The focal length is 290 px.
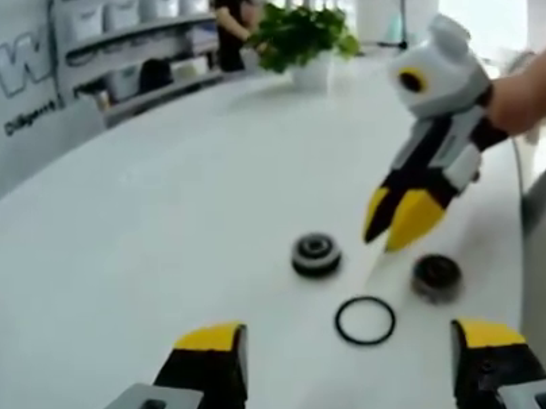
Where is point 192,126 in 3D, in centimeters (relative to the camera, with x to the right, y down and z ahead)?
(-21.5, -19.6, 71.0)

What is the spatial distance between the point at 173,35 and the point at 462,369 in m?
3.018

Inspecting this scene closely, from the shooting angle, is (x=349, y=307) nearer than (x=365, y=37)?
Yes

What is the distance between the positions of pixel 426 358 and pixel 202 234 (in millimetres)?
253

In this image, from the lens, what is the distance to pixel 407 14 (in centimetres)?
396.3

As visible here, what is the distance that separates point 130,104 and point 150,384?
2133 millimetres

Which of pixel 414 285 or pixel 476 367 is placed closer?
pixel 476 367

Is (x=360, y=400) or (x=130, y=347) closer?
(x=360, y=400)

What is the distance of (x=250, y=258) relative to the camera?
27.2cm

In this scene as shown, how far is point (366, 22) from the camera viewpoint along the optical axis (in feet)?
13.885

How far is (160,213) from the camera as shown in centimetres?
37.1

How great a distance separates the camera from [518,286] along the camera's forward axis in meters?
0.169

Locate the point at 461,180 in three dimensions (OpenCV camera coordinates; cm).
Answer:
(13.4, -1.7, 17.4)

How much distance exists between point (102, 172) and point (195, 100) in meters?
0.574

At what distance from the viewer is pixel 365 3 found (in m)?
4.066

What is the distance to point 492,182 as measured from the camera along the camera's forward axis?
29.7 centimetres

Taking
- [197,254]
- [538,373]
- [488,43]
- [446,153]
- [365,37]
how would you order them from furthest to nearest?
[365,37]
[488,43]
[197,254]
[446,153]
[538,373]

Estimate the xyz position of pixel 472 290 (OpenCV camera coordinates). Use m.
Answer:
(0.155, 0.073, 0.183)

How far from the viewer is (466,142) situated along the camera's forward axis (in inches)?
6.61

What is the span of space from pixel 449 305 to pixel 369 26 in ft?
17.778

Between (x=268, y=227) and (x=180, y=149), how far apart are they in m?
0.353

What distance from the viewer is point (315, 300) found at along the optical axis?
0.217 meters

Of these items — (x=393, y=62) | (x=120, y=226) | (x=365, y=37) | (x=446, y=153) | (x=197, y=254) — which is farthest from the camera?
(x=365, y=37)
